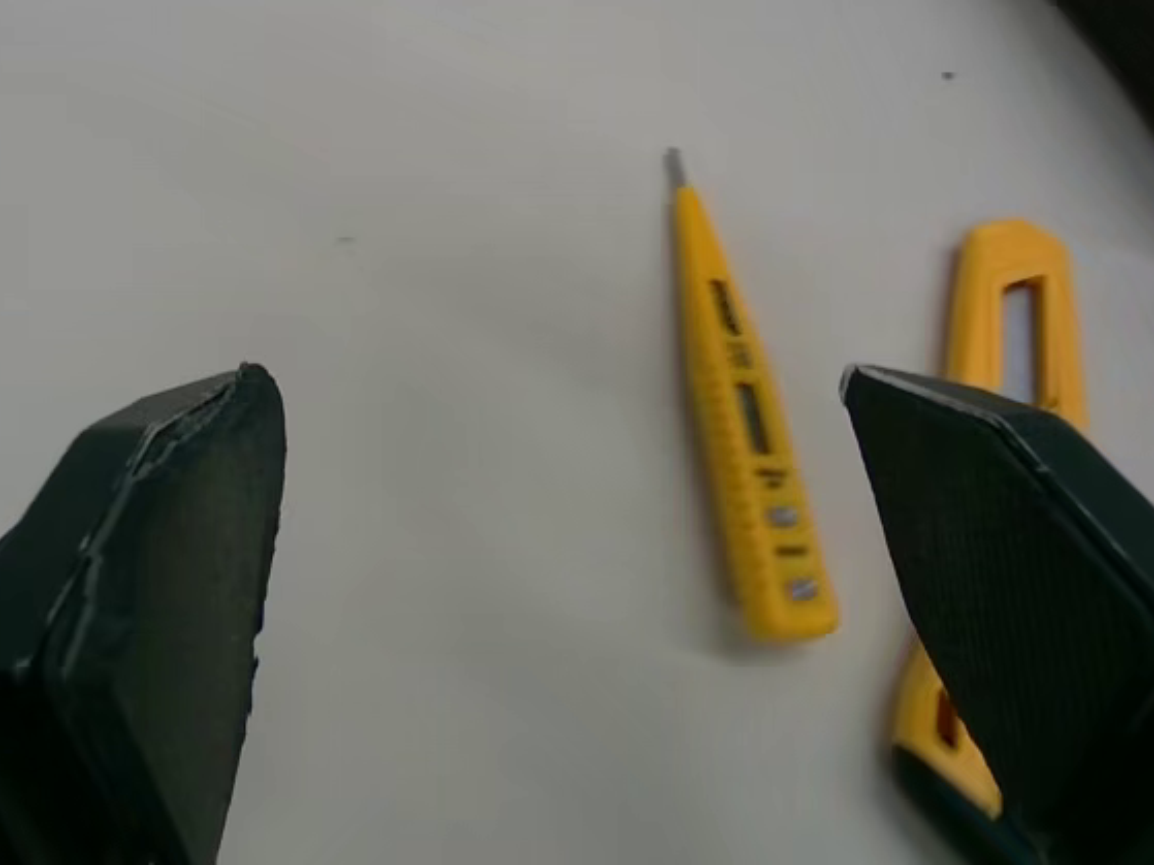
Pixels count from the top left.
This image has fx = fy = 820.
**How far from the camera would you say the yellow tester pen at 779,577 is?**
~14.9 centimetres

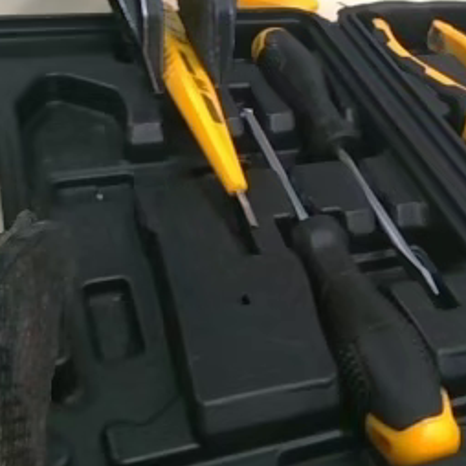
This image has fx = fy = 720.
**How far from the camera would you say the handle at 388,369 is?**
~18.7 centimetres

